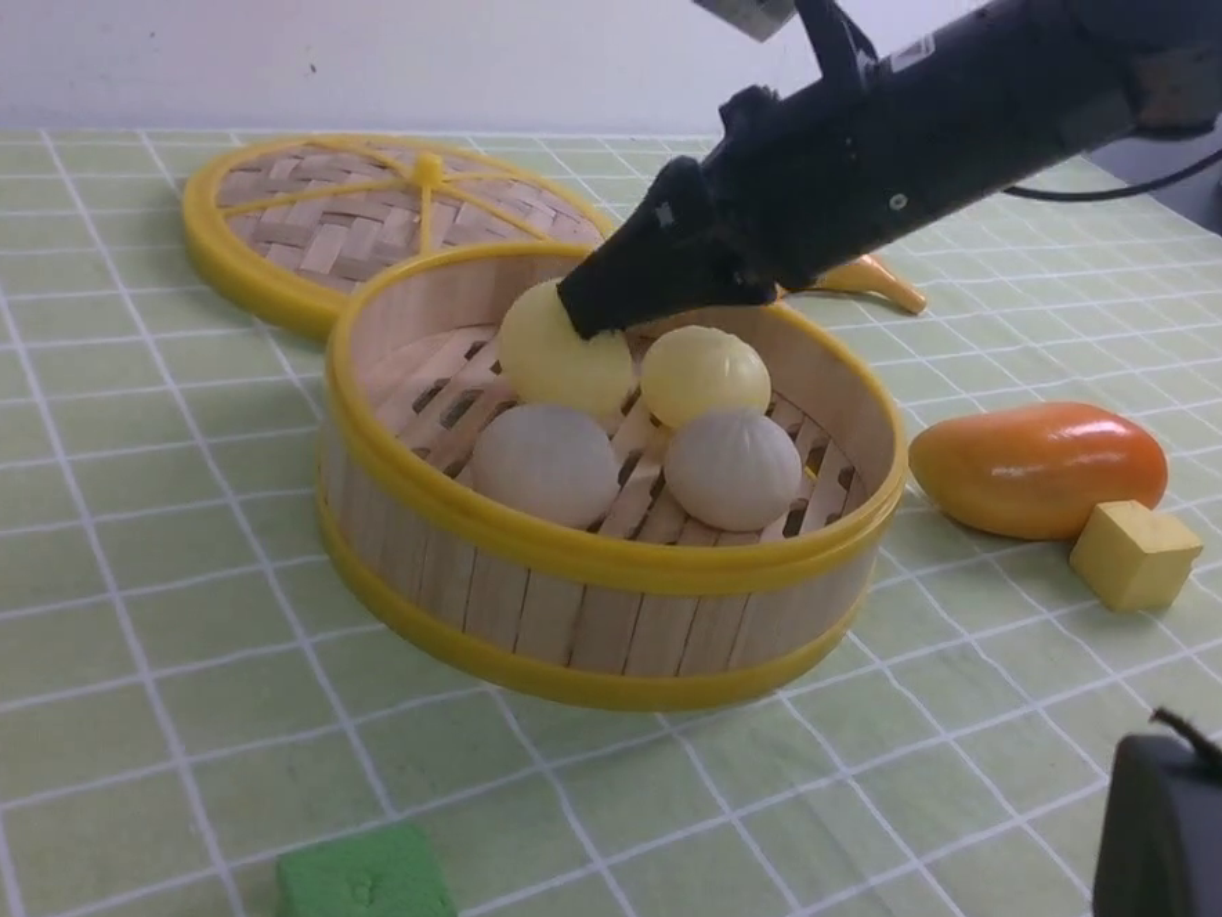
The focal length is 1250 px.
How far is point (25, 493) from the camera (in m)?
0.432
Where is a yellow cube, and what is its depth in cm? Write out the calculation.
Location: (1136, 548)
Edges: (1081, 532), (1183, 584)
Span in pixels = √((1183 - 1081)² + (584 - 532)²) = 114 px
Real span ≈ 5.0 cm
Distance from the camera = focal length · real span / span in pixels = 1250 · 5.0 / 114 = 54.8 cm
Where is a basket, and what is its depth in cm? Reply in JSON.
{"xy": [313, 209], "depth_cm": 59.1}
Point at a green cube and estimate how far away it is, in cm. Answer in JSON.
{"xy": [362, 914], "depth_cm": 29.8}
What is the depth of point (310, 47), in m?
0.706
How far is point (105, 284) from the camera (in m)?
0.552
